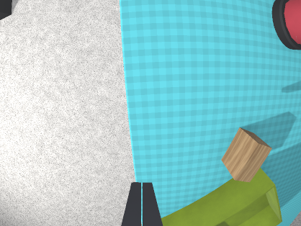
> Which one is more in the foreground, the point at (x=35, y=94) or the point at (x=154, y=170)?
the point at (x=154, y=170)
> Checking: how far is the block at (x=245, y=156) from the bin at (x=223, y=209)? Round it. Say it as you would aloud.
four inches
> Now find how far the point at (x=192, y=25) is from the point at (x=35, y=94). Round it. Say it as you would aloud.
fifty-three inches
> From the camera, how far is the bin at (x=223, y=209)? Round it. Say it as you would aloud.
nine inches
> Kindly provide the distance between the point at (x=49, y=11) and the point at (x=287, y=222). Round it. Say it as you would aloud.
seventy-two inches
